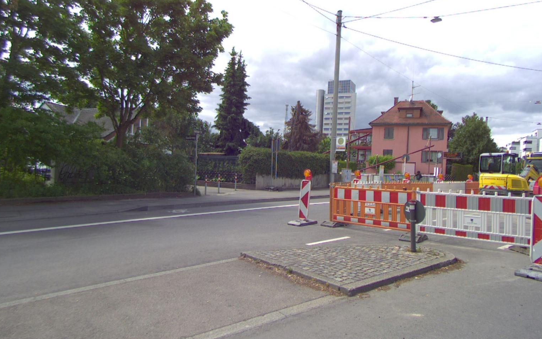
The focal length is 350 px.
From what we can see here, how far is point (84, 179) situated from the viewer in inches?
549

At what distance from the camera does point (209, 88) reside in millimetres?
14837

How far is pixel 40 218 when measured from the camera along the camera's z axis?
28.9 ft

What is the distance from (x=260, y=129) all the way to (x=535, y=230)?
20427 millimetres

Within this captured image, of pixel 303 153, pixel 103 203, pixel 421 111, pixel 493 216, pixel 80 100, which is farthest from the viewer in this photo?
pixel 421 111

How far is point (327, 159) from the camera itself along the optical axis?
24.3 meters

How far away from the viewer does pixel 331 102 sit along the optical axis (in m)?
24.3

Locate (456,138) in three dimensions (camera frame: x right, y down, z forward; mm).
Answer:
(31197, -5008, 60616)

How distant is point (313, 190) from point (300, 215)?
1026 cm

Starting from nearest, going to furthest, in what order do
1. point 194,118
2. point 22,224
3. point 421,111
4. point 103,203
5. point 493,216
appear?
point 22,224 < point 103,203 < point 493,216 < point 194,118 < point 421,111

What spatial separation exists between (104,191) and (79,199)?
1186mm

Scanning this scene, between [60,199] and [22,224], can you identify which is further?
[60,199]

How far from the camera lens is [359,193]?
29.3 feet

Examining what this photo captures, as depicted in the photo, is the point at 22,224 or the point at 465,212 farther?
the point at 465,212

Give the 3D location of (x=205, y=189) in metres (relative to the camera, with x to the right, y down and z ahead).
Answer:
(-3.49, 1.02, 18.29)

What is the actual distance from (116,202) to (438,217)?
34.5 ft

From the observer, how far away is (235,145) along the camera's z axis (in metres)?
25.7

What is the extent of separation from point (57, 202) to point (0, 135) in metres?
2.80

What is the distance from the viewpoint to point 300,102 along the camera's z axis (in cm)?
2657

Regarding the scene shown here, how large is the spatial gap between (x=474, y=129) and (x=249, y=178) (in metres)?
49.7

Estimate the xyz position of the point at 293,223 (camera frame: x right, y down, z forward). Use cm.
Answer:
(58, 137, 926)

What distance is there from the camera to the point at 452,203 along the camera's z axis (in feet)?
24.9

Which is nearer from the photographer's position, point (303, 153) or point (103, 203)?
point (103, 203)
